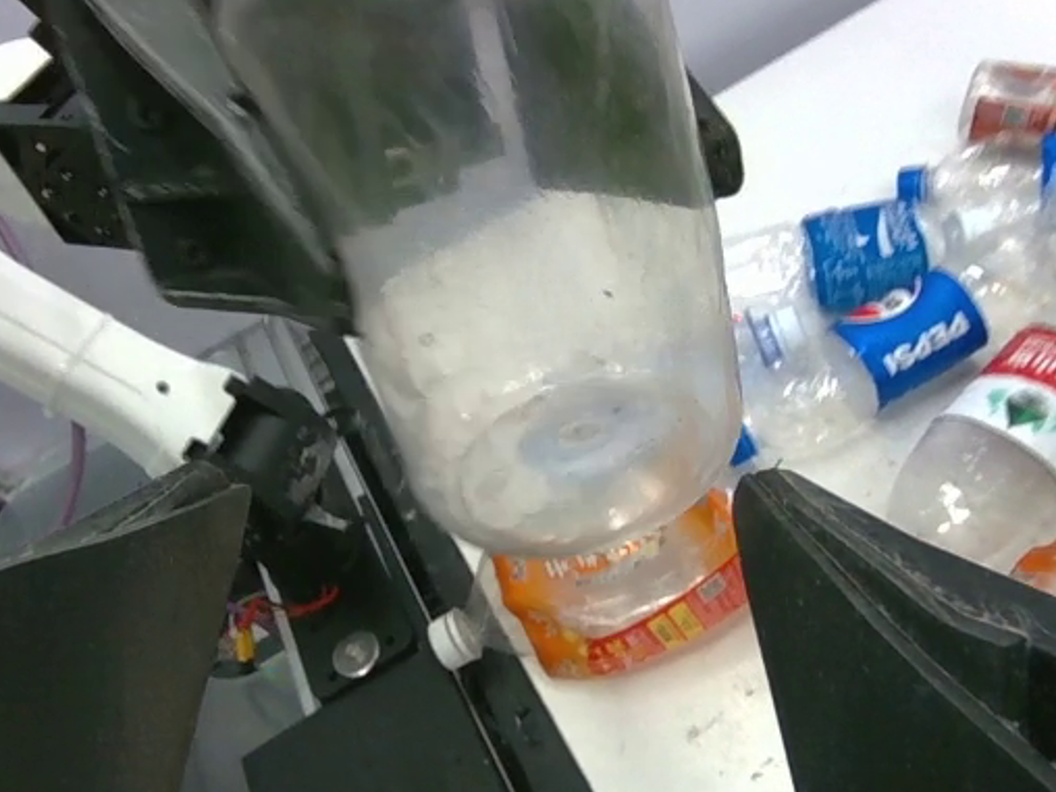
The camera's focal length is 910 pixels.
Query: Suppose the image is mirrored across its horizontal midline. Is the bottle at x=1013, y=439 then left or right of centre? Format: JSON
Result: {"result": "right"}
Query: Should the camera swing right or left to carry the bottle at x=1013, y=439 away from the centre of the view? Format: JSON
Result: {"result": "left"}
